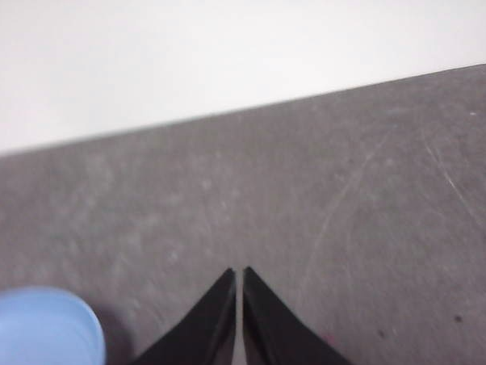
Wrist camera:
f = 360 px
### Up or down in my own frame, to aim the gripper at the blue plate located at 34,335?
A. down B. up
A. down

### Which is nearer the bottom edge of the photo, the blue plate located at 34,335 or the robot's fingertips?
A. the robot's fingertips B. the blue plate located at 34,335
B. the blue plate located at 34,335

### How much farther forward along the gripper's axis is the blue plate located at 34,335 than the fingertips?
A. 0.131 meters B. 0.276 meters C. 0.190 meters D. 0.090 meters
A. 0.131 meters

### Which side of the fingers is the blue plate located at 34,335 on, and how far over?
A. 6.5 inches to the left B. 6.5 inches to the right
A. 6.5 inches to the left

